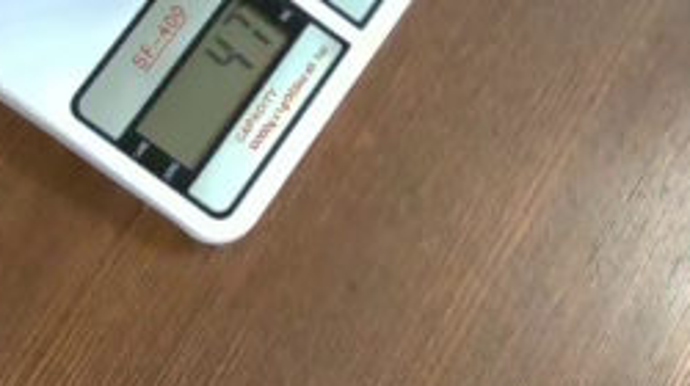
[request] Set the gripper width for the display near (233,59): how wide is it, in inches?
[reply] Looks like 0.8in.
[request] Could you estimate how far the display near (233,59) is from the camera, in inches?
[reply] I'd say 10.4in.
